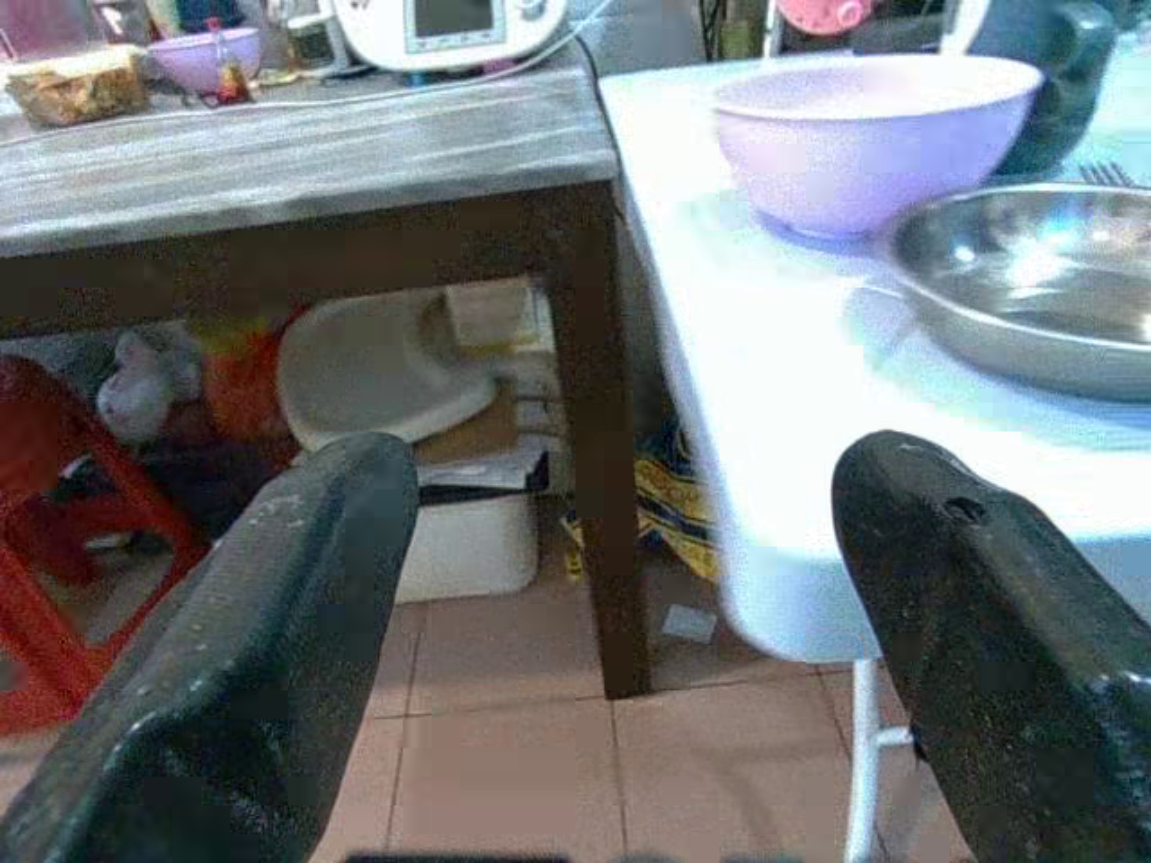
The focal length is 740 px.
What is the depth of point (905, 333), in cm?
26.4
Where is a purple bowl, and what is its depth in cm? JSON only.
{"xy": [873, 135], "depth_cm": 29.2}
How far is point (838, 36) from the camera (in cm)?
74.7
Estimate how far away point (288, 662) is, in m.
0.061
